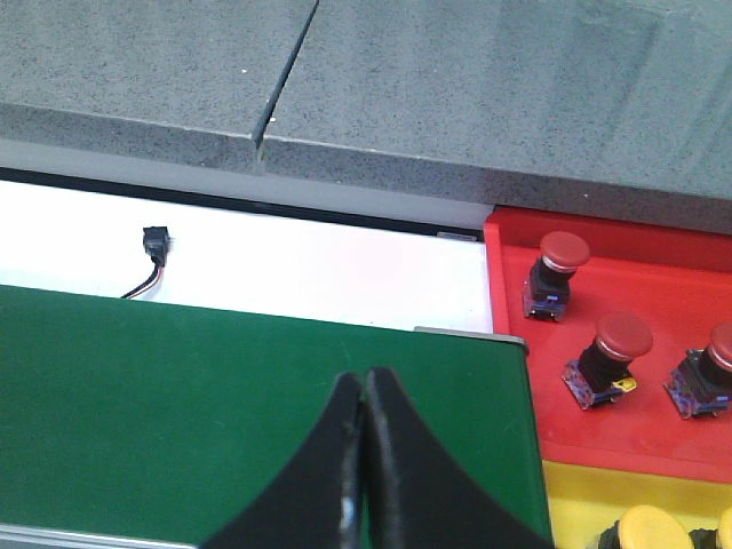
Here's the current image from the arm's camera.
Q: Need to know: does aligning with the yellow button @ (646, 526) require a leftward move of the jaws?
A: No.
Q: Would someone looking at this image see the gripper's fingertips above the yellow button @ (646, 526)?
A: Yes.
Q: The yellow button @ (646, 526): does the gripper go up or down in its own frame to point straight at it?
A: In the end effector's frame, pointing straight at the yellow button @ (646, 526) requires the gripper to move down.
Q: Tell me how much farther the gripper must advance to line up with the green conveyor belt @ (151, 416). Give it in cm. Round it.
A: 18 cm more.
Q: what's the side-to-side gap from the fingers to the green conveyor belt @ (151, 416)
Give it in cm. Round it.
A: Roughly 13 cm left for the green conveyor belt @ (151, 416).
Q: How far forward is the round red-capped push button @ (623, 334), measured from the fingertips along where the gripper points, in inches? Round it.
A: Something like 10 in.
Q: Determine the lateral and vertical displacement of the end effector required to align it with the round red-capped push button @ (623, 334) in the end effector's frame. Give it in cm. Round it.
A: The in-plane displacement from the gripper axis to the round red-capped push button @ (623, 334) amounts to 17 cm right and 11 cm down.
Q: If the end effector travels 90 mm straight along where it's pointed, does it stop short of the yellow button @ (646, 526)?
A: Yes.
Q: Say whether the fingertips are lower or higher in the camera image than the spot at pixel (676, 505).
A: The fingertips are higher in the camera image.
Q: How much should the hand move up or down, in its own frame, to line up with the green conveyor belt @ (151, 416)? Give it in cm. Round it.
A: The up/down offset of the green conveyor belt @ (151, 416) from the tool axis, in the gripper's own frame, is 13 cm down.
